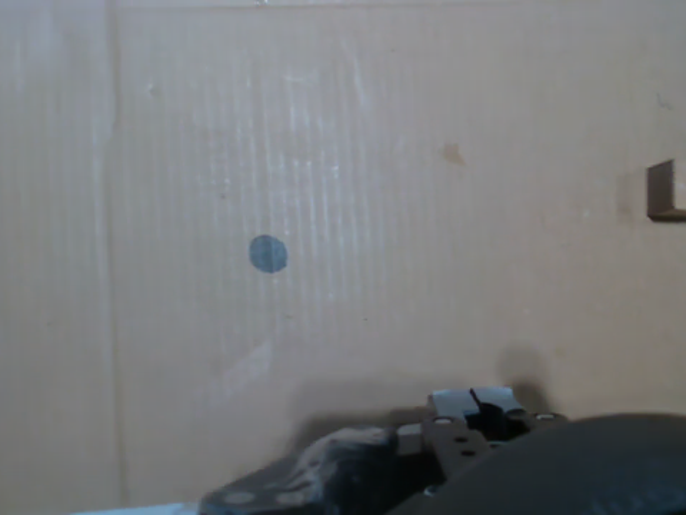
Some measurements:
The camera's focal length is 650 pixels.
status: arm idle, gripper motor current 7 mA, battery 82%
Q1. What's the depth of the small block near (679,189) in this frame?
A1. Depth: 36.0 cm.

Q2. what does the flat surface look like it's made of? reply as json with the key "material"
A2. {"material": "cardboard"}

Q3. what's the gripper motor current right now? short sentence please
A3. the gripper motor current is 7 mA.

Q4. what is distance of point (83,325) to the camera
A4. Point (83,325) sits about 35.8 cm away.

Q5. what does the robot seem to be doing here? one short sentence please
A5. it's hard to say for sure, but the gripper seems to be above a mostly bare surface and isn't clearly holding anything.

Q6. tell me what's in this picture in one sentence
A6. a view down onto a tan, cardboard-like surface with a dark round spot on it, a brown blocky object at the right edge, and part of a dark gripper at the bottom.

